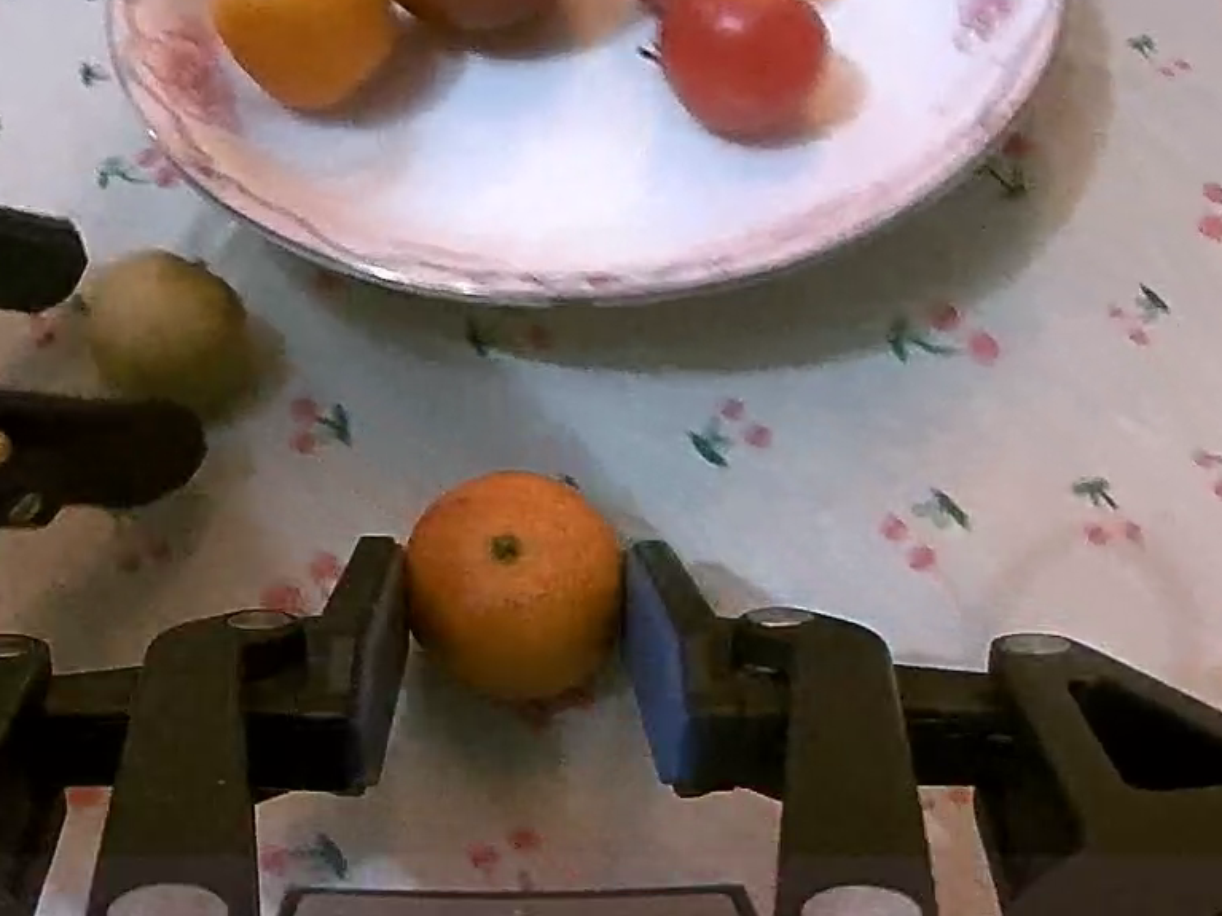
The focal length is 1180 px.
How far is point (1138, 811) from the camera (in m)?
0.062
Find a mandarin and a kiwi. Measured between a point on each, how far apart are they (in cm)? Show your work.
Mandarin: pixel (515, 582), depth: about 13.6 cm
Kiwi: pixel (174, 336), depth: about 18.7 cm
Offset across the image: about 6.2 cm
Depth offset = 18.7 - 13.6 = 5.1 cm
Total distance = sqrt(offset across the image^2 + depth offset^2) = sqrt(6.2^2 + 5.1^2) = 8.0 cm
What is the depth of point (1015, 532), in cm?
17.2
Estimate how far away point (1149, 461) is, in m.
0.176
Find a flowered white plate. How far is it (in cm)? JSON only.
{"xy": [596, 180], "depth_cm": 21.4}
